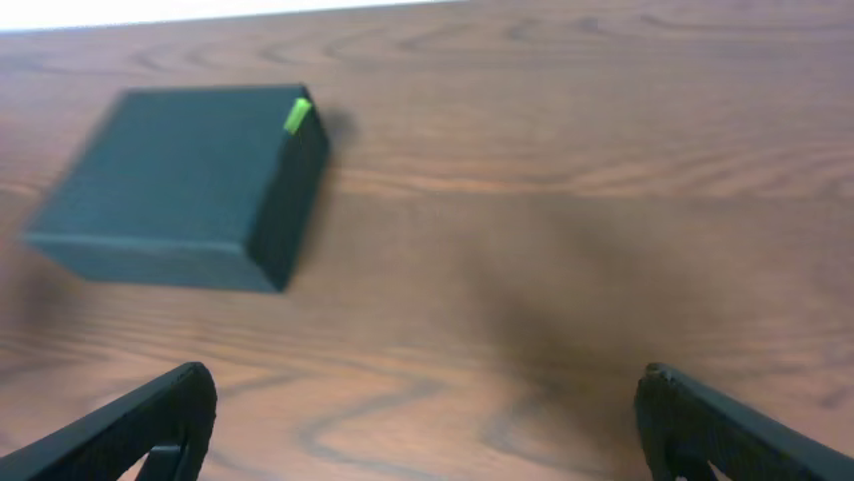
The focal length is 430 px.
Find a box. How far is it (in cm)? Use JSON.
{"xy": [176, 209], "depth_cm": 34.6}
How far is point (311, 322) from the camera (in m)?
0.37
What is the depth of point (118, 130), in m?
0.41
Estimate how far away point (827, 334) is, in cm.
31.5
